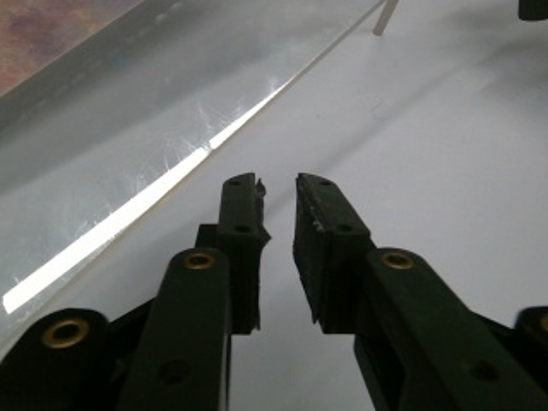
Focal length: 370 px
Q: Camera-to-pixel (35, 41) range? Answer in mm.
A: 135
Q: distance from camera to pixel (444, 149)? Answer in mm.
A: 192
Q: What's the distance from my viewpoint to pixel (471, 201)? Answer in mm.
A: 178
